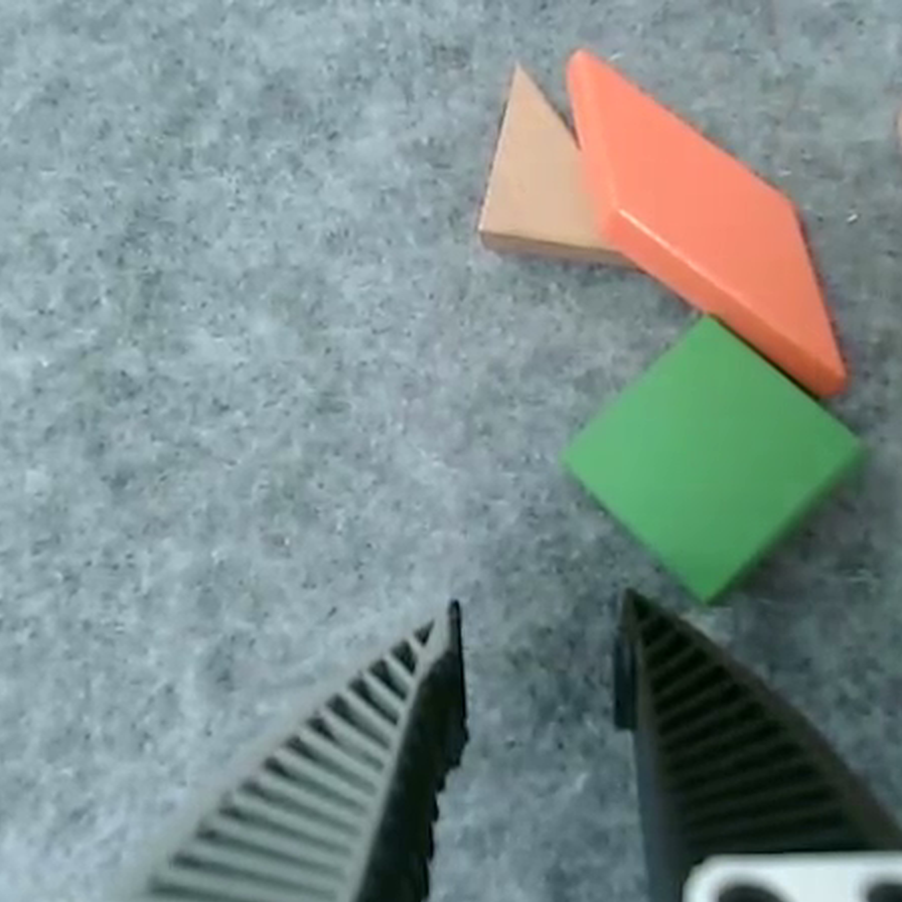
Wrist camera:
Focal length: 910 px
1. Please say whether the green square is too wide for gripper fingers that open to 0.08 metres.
nope
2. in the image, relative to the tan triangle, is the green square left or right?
right
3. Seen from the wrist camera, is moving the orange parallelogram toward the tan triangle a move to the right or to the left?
left
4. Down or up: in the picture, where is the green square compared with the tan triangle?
down
